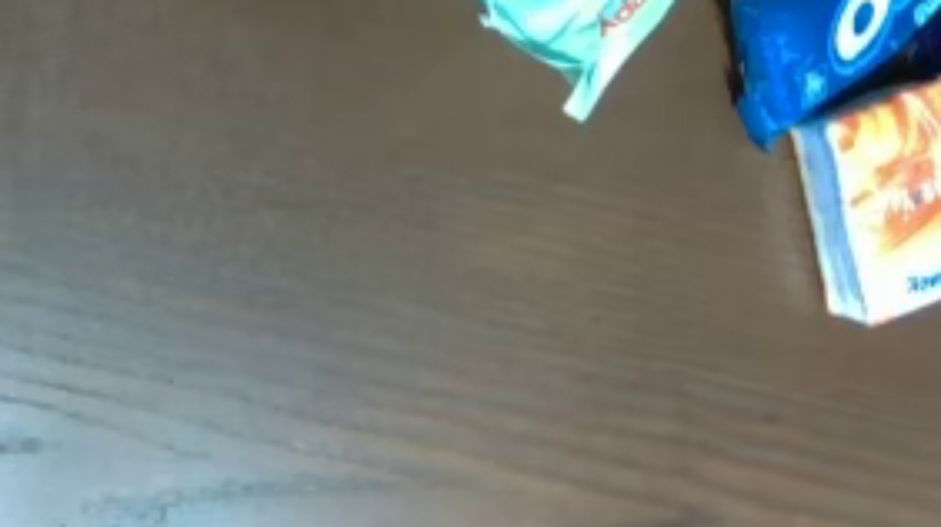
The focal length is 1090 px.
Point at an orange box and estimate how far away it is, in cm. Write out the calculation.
Location: (899, 235)
Edge pixels: (868, 102), (913, 307)
Span in the image = sqrt((913 - 868)**2 + (307 - 102)**2) = 210 px
Physical span ~ 7.1 cm
Depth = focal length * physical span / span in the image = 1090 * 7.1 / 210 = 36.9 cm
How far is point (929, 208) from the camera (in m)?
0.367
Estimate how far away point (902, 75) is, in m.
0.382
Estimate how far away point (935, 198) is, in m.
0.368
